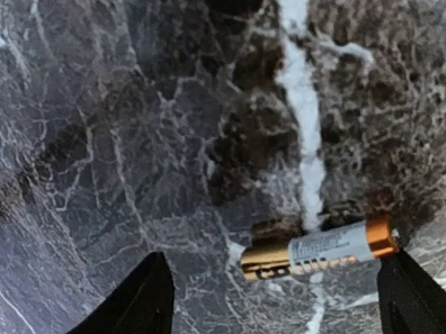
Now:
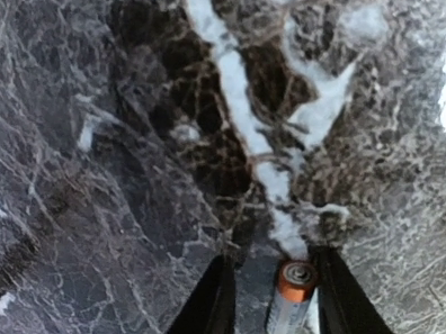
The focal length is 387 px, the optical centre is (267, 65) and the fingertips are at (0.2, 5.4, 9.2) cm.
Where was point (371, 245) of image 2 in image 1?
[394, 117]
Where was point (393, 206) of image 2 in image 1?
[427, 63]
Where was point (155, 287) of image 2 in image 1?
[139, 142]
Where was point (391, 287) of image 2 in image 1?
[409, 189]
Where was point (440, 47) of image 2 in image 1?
out of view
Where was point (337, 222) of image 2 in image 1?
[358, 71]
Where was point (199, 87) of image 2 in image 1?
out of view
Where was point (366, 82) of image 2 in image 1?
out of view
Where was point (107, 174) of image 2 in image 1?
out of view
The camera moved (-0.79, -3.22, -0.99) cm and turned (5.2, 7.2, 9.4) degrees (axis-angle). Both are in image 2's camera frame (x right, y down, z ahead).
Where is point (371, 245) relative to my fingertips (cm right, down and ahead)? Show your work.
Same point in image 1: (394, 117)
Lens distortion: too large to triangulate
Depth ≈ 9.1 cm
Right of the camera ≈ 2.7 cm
Down from the camera ≈ 4.7 cm
From the fingertips = (right, down, depth) - fingertips = (2.7, 4.7, 9.1) - (0.2, 5.4, 9.2) = (2.5, -0.7, -0.1) cm
Between the fingers? maybe
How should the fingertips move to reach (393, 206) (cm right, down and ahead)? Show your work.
Same point in image 1: (427, 63)
Lens distortion: too large to triangulate
Depth ≈ 8.6 cm
Right of the camera ≈ 3.0 cm
Down from the camera ≈ 3.4 cm
From the fingertips = (right, down, depth) - fingertips = (3.0, 3.4, 8.6) - (0.2, 5.4, 9.2) = (2.8, -2.0, -0.6) cm
Between the fingers? no
